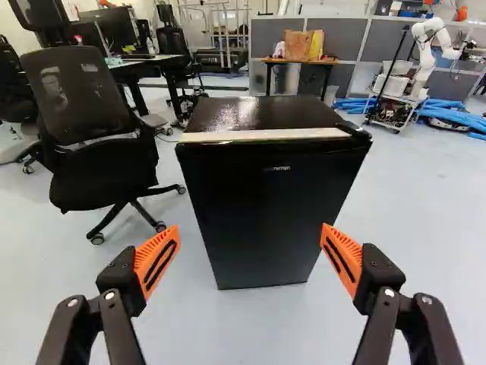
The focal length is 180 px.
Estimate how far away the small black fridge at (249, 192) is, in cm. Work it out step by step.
True size ≈ 44.6 cm
Opposite edges: (189, 193), (348, 191)
Apparent size = √((348 - 189)² + (193 - 191)²) = 159 px
Depth = focal length × true size / apparent size = 180 × 44.6 / 159 = 50.5 cm
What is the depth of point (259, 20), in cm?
254.3
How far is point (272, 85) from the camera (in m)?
3.143
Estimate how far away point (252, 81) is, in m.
3.271
